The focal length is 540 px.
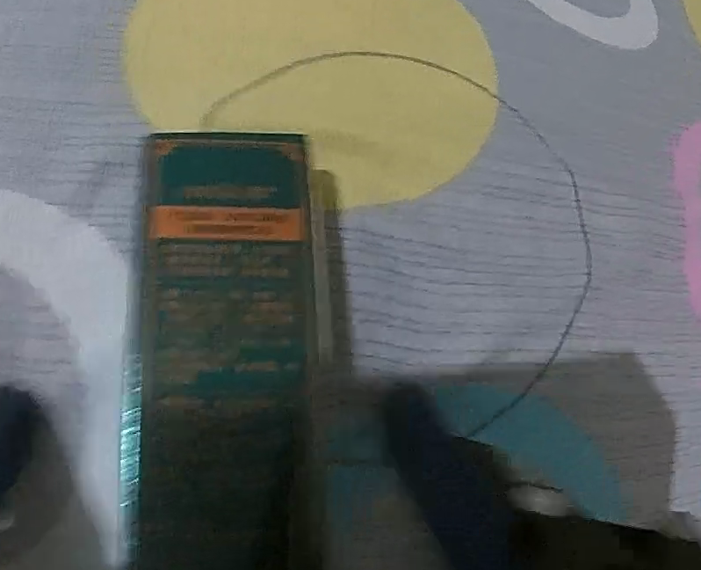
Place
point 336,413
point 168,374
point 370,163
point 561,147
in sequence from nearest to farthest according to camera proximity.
point 168,374 < point 336,413 < point 370,163 < point 561,147

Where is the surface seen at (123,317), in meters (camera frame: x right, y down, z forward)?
(-0.047, 0.007, 0.106)

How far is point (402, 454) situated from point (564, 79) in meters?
0.134

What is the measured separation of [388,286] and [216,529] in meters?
0.065

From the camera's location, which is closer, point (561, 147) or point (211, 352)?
point (211, 352)

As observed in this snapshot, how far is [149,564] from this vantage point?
77 millimetres

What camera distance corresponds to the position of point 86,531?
0.091m

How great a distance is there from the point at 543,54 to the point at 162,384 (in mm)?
160

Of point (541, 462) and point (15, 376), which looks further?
point (541, 462)

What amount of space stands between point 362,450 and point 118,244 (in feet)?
0.227

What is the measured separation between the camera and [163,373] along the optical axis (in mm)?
89

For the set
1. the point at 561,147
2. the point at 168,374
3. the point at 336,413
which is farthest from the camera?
the point at 561,147

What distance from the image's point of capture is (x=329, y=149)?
0.431 feet

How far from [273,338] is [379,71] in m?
0.087

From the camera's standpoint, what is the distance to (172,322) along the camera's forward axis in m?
0.092

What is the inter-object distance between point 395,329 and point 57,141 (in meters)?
0.092

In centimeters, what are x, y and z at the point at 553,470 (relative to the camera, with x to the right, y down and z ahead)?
(5.2, 4.4, 12.1)

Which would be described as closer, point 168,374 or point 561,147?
point 168,374

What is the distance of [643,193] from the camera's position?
159 mm

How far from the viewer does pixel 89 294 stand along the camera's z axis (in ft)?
0.344

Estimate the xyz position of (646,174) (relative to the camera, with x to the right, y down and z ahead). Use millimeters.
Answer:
(103, -34, 163)

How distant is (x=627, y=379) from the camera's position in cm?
13.5

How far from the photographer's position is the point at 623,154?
16.2 cm
